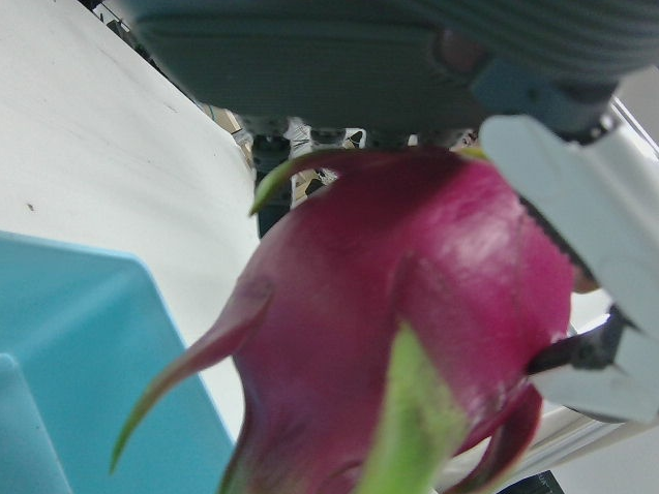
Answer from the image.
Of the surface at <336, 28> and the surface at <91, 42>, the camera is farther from the surface at <91, 42>.
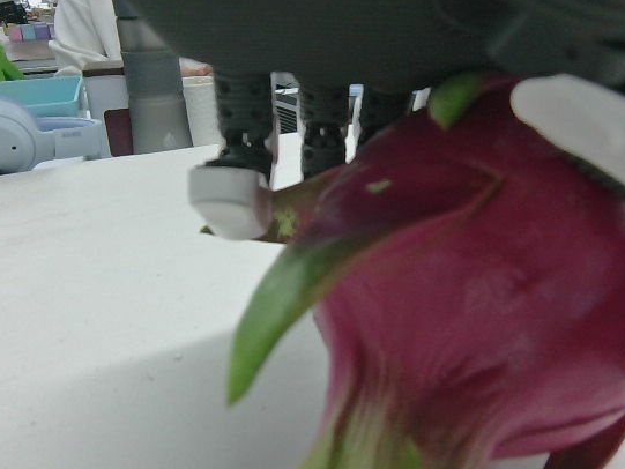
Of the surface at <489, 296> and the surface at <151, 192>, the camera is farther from the surface at <151, 192>.
